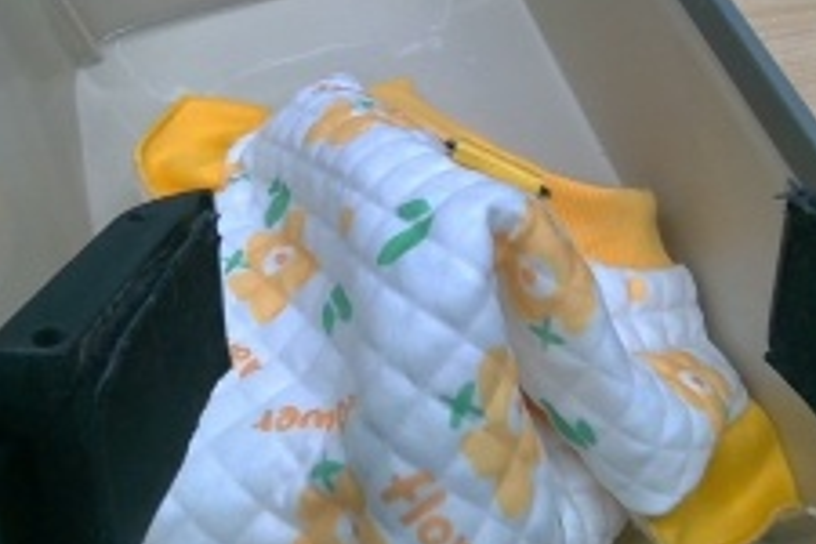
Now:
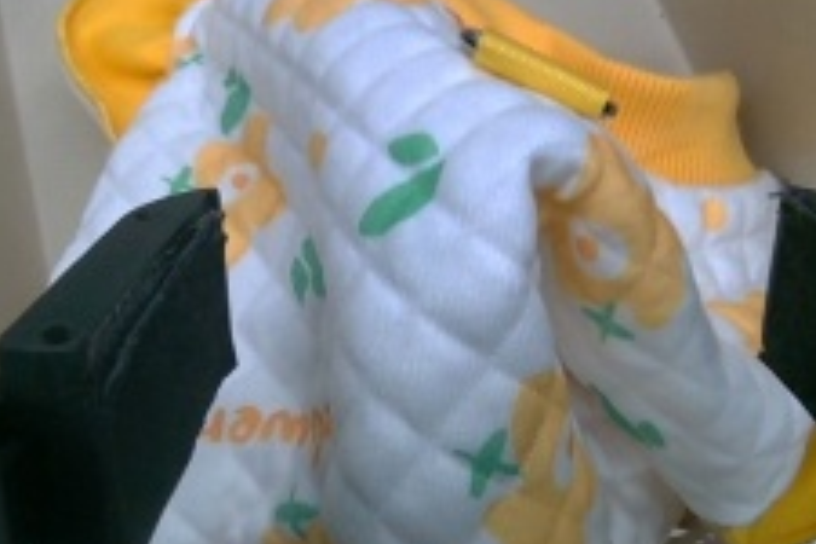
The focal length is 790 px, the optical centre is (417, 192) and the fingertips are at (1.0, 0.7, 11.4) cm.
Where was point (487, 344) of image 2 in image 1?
[462, 324]
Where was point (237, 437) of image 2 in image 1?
[281, 427]
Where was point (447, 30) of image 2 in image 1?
[435, 142]
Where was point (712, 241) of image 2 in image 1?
[637, 310]
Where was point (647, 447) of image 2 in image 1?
[583, 448]
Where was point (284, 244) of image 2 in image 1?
[316, 296]
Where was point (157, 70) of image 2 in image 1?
[213, 186]
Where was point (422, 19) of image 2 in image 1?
[418, 137]
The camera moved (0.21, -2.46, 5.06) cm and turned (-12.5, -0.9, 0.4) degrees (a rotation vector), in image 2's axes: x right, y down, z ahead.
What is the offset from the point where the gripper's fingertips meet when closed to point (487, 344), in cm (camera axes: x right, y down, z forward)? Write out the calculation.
In image 1: (462, 324)
Lens distortion: small
Corrected for the turn = (462, 324) rotated by (12.5, 0.9, -0.4) degrees = (474, 150)
Shift in y = 150 − 344 = -194 px
Pixels from centre = 150 − 192 = -42 px
Depth = (focal length × move down − pixels from centre × move ahead) / shift = (790 × (-2.46) − (-42) × 5.06) / (-194) = (-1943.4 − (-212.52)) / (-194) = -1730.88 / (-194) = 8.9 cm
Right of the camera = (x − centre x) × depth / focal length = (487 − 417) × 8.9 / 790 = 0.8 cm
Down from the camera = (y − centre y) × depth / focal length = (344 − 192) × 8.9 / 790 = 1.7 cm
Offset = (right, down, depth) − fingertips = (0.8, 1.7, 8.9) − (1.0, 0.7, 11.4) = (-0.2, 1.0, -2.5) cm
Between the fingers? maybe
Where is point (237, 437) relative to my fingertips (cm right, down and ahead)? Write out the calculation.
In image 1: (281, 427)
Lens distortion: small
Corrected for the turn = (281, 427) rotated by (12.5, 0.9, -0.4) degrees = (300, 249)
Shift in y = 249 − 437 = -188 px
Pixels from centre = 249 − 192 = 57 px
Depth = (focal length × move down − pixels from centre × move ahead) / shift = (790 × (-2.46) − 57 × 5.06) / (-188) = (-1943.4 − 288.42) / (-188) = -2231.82 / (-188) = 11.9 cm
Right of the camera = (x − centre x) × depth / focal length = (237 − 417) × 11.9 / 790 = -2.7 cm
Down from the camera = (y − centre y) × depth / focal length = (437 − 192) × 11.9 / 790 = 3.7 cm
Offset = (right, down, depth) − fingertips = (-2.7, 3.7, 11.9) − (1.0, 0.7, 11.4) = (-3.7, 3.0, 0.5) cm
Between the fingers? no
